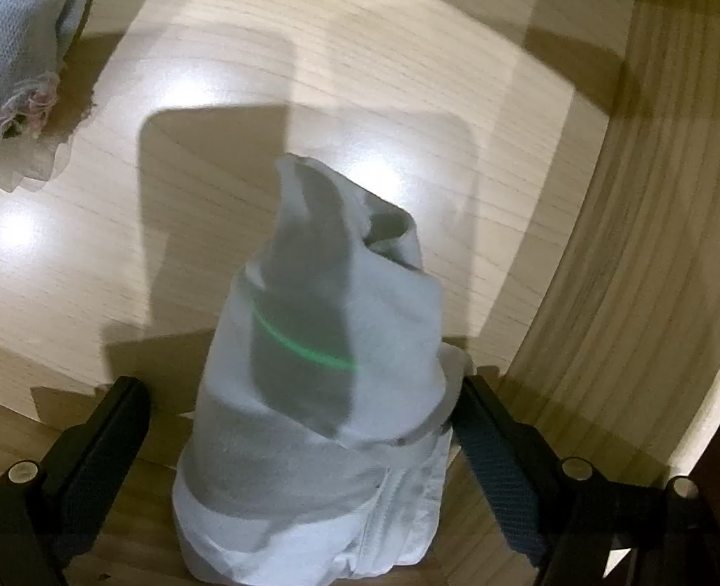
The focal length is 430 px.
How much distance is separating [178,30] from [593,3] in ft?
0.370

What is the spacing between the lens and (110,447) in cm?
7.2

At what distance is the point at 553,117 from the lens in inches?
3.85

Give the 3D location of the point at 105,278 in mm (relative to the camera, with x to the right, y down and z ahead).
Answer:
(-57, -3, 84)

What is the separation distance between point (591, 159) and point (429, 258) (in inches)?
2.26

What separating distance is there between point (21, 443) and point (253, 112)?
11.0 centimetres

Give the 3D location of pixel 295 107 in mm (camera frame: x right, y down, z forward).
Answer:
(-13, -39, 83)

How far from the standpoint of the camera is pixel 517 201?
0.336 feet

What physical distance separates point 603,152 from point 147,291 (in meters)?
0.127

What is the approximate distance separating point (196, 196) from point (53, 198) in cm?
3.4

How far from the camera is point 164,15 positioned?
69 mm

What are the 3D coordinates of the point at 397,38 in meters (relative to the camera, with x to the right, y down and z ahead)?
(0.010, -0.056, 0.083)

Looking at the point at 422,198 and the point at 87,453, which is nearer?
the point at 87,453

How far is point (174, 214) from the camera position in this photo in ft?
0.275

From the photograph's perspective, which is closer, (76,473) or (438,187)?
(76,473)

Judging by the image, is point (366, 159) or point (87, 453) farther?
point (366, 159)

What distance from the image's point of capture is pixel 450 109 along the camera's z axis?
0.091 metres

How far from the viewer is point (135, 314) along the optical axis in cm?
8.9

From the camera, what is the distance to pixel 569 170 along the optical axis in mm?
104

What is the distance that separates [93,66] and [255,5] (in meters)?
0.038

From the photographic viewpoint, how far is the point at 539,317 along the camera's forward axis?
0.384 ft
